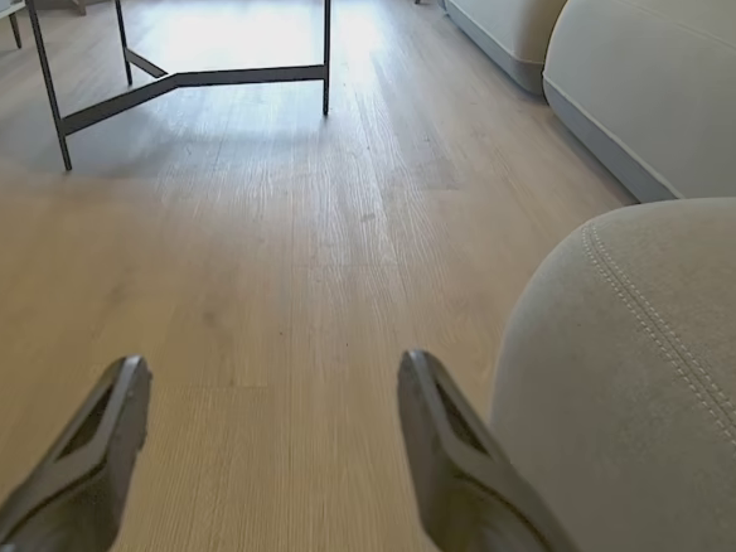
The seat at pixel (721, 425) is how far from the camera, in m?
The depth is 0.317 metres.
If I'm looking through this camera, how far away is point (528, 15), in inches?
Estimated at 66.8 inches.
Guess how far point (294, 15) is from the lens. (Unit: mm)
About 2696 millimetres.
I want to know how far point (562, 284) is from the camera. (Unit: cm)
The camera is 47.2 centimetres from point (562, 284).
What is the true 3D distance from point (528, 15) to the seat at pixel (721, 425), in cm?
Straight line: 158.9 centimetres.
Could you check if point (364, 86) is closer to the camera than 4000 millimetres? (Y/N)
Y
